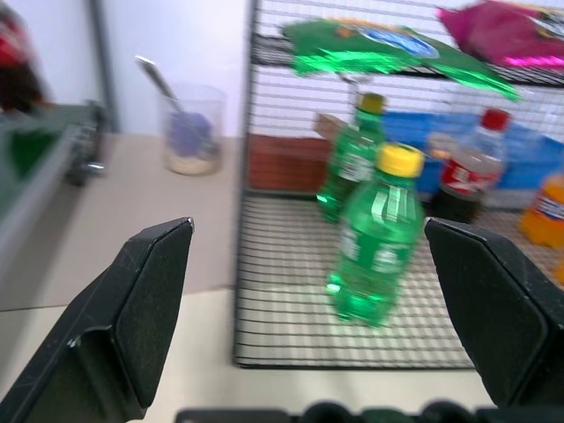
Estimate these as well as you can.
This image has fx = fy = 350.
At what distance from the camera does the point at <180, 256> appear?
=> approx. 92 mm
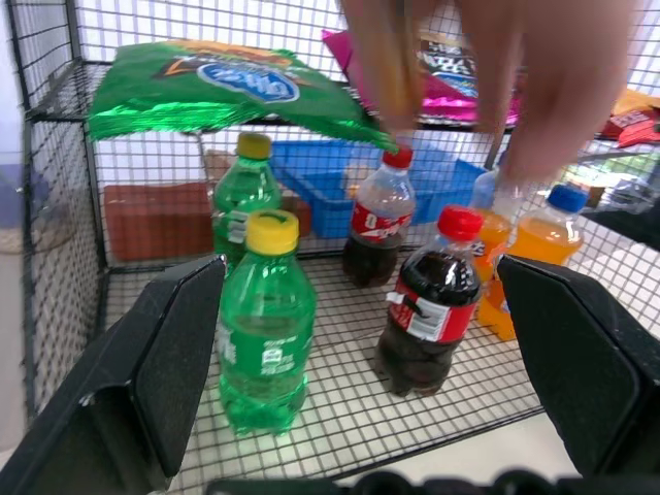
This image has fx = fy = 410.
At what distance from the camera does the point at <331, 129> appear?
=> approx. 215 mm
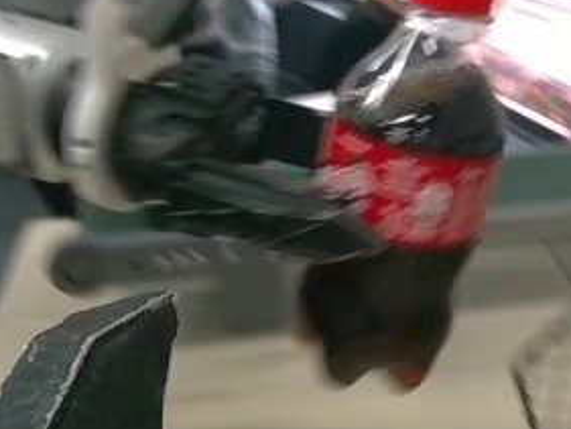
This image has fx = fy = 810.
At what distance from the camera does the point at <405, 135> appear?
=> approx. 262 mm
